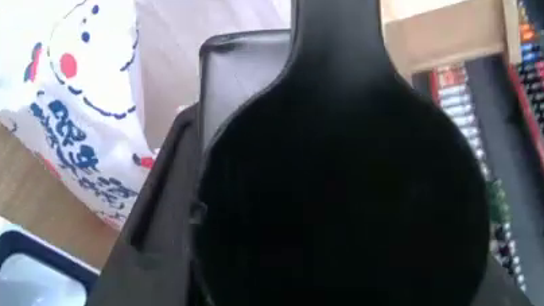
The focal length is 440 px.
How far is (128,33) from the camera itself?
0.23 meters

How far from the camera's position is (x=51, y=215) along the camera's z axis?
1.185ft

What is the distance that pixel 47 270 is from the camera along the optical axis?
26.5cm

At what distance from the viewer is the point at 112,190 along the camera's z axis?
0.842 feet

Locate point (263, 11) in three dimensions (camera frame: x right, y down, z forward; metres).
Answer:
(-0.009, -0.126, 0.393)

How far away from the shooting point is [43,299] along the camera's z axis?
268 mm

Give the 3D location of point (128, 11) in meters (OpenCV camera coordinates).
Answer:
(-0.076, -0.074, 0.225)

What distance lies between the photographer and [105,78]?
0.736 feet

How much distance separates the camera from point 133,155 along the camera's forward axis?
0.24 metres

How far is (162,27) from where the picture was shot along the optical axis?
1.276ft

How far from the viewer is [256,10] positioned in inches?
15.39

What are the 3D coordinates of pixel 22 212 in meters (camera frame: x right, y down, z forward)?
(-0.199, 0.048, 0.338)
